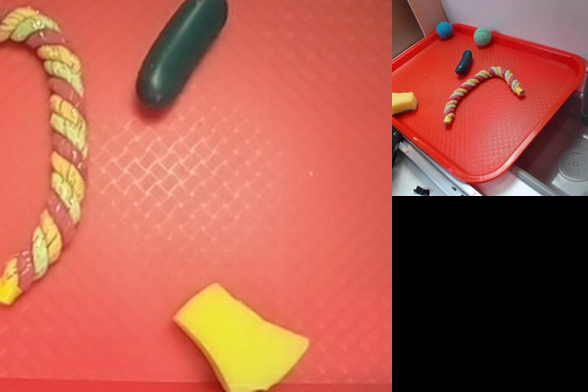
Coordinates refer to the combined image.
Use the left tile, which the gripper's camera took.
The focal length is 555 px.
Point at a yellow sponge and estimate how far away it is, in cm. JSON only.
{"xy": [240, 337], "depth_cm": 25.5}
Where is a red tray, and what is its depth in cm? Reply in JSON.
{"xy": [357, 284], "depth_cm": 28.7}
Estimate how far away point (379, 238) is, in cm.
29.0
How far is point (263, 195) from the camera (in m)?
0.29
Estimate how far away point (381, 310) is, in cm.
28.6
